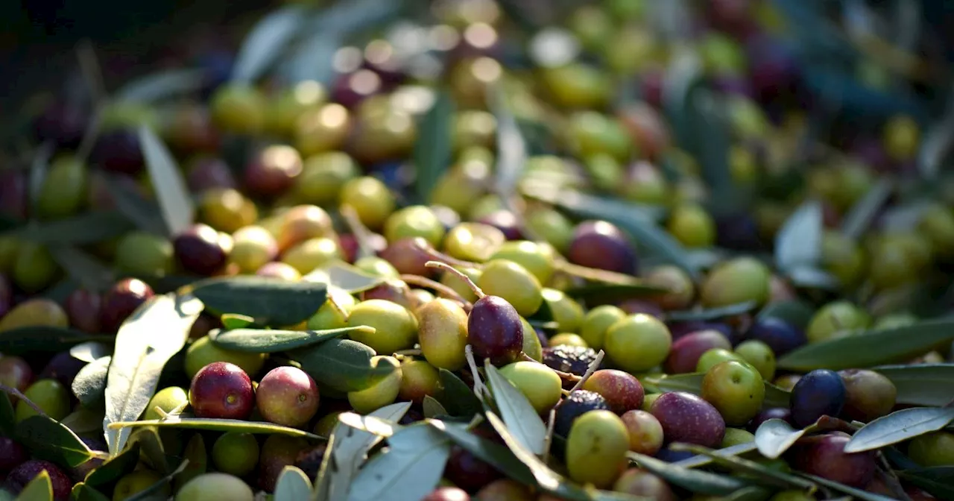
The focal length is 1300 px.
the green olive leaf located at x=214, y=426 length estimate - 5.6 cm
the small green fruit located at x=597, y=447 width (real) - 1.5 cm
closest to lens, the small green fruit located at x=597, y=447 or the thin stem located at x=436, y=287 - the small green fruit
